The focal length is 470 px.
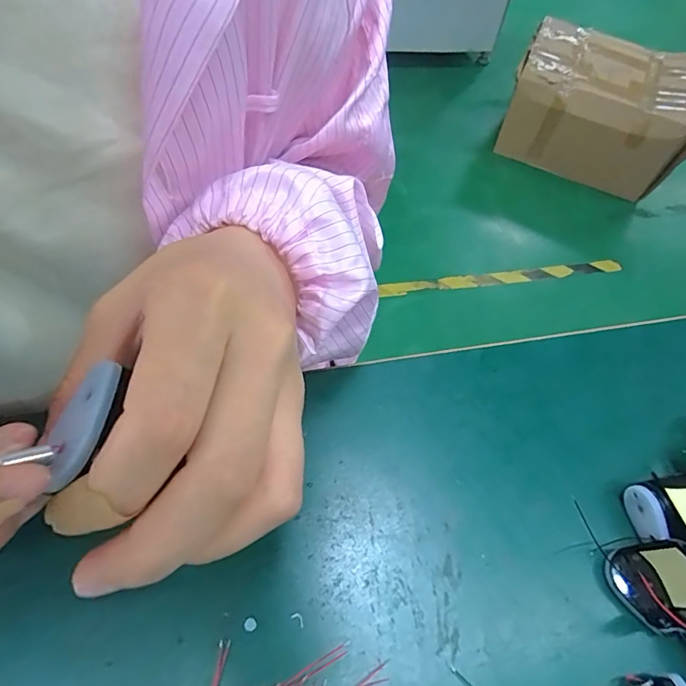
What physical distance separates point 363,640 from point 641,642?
12.7 centimetres

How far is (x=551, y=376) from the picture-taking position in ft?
0.93

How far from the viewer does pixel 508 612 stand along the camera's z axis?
0.726ft

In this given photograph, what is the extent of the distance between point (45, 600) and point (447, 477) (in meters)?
0.19

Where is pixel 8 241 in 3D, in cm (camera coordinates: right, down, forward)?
(-14.1, -4.4, 20.4)

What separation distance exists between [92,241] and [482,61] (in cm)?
203.5

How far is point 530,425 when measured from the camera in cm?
26.7

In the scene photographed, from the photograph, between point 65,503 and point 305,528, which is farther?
point 305,528

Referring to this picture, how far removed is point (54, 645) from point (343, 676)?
0.401 ft

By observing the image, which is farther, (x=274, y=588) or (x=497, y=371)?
(x=497, y=371)

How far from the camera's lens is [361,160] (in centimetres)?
30.0

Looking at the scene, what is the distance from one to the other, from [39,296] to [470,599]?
256 millimetres

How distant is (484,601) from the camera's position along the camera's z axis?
0.22 meters

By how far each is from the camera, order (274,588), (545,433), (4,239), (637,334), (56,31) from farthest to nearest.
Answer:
1. (637,334)
2. (545,433)
3. (274,588)
4. (4,239)
5. (56,31)

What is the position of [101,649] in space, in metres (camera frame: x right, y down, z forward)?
(-0.100, 0.128, 0.211)

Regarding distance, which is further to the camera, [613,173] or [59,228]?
[613,173]

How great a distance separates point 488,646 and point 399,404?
118 mm

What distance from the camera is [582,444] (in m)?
0.26

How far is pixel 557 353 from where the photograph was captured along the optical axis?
0.959ft

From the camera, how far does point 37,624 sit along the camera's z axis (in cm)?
21.6

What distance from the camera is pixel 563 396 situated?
0.28 metres

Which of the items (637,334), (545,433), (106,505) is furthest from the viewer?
(637,334)

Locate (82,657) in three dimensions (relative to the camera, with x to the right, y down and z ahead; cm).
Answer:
(-10.7, 13.0, 21.0)
